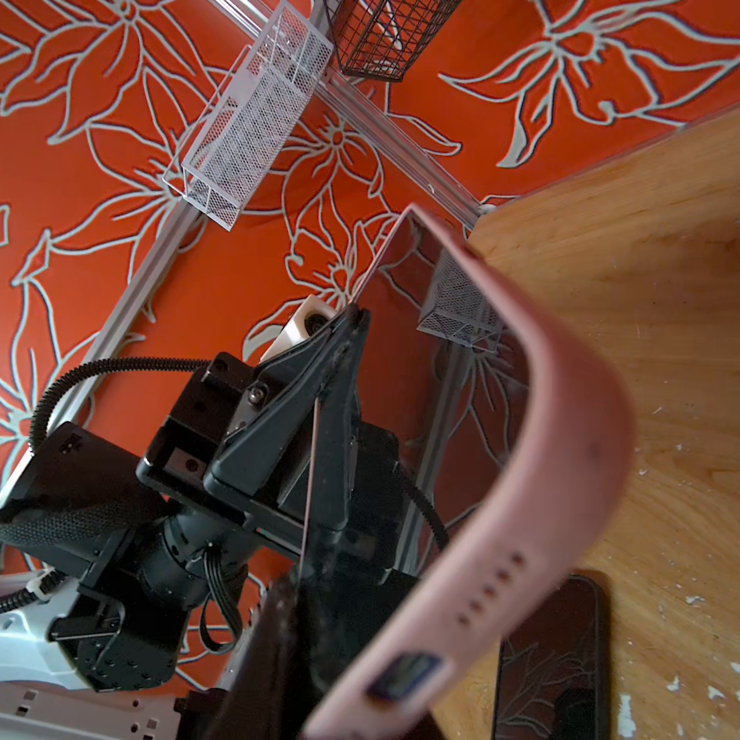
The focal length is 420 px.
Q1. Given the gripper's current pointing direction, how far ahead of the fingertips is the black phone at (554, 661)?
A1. 9.8 cm

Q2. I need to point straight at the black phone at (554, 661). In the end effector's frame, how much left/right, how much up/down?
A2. 15.5 cm right, 20.4 cm down

